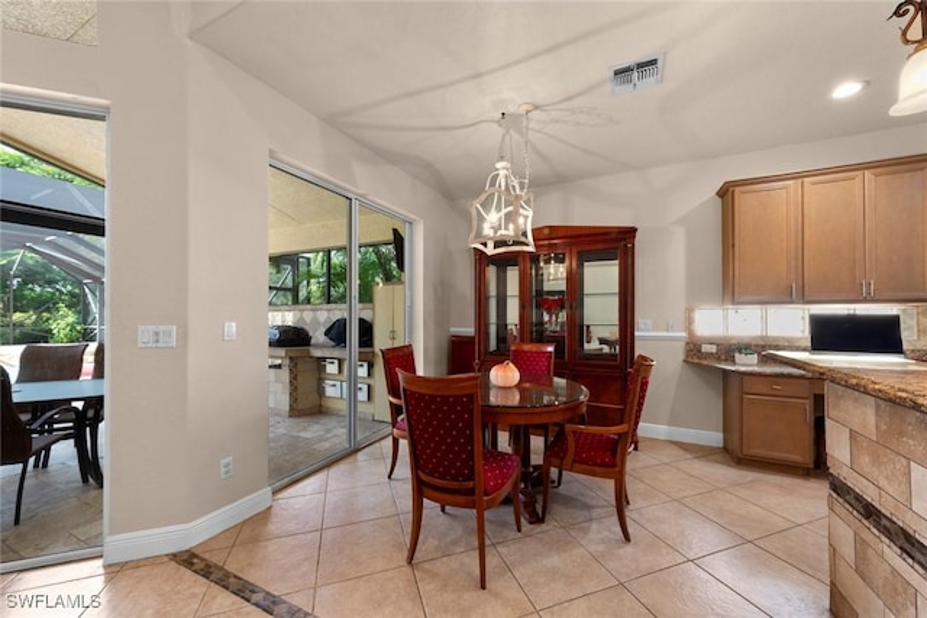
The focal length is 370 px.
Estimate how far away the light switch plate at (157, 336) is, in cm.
196.3
